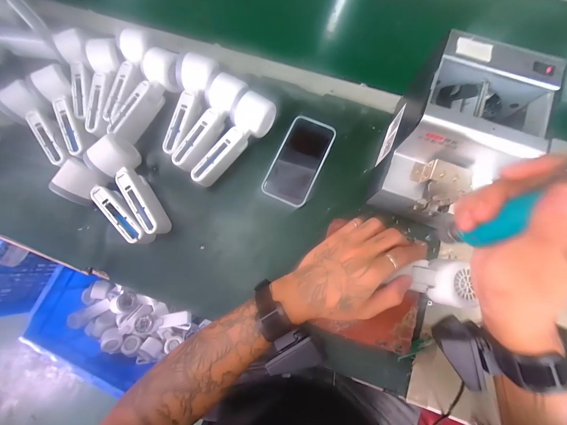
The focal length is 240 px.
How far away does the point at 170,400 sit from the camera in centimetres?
25.8

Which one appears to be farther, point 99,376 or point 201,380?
point 99,376

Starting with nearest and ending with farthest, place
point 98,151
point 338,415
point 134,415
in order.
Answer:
point 134,415
point 98,151
point 338,415

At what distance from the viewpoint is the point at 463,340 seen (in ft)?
0.709

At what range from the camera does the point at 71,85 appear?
37.8 cm

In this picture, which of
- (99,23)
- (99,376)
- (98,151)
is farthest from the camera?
(99,376)

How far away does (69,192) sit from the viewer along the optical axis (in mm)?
331

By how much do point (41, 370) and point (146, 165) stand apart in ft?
3.486

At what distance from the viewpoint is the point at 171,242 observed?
373 millimetres

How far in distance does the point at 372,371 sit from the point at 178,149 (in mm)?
419

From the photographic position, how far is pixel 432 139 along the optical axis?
263mm

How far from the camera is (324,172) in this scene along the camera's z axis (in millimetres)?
387

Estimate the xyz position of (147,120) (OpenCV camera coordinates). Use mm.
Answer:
(-220, -148, 390)

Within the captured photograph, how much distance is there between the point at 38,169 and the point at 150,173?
18.3 cm

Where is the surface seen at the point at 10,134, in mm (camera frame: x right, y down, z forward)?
(-438, -126, 388)

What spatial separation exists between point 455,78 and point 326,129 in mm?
172

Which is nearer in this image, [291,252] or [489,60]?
[489,60]

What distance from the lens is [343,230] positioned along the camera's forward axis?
0.306 metres

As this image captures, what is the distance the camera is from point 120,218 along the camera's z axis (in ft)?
1.105

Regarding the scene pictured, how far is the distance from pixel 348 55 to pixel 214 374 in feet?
2.439

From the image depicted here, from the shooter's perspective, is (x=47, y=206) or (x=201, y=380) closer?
(x=201, y=380)

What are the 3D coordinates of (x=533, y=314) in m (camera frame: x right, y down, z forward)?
(0.183, 0.074, 0.177)

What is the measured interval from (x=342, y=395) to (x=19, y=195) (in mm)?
628
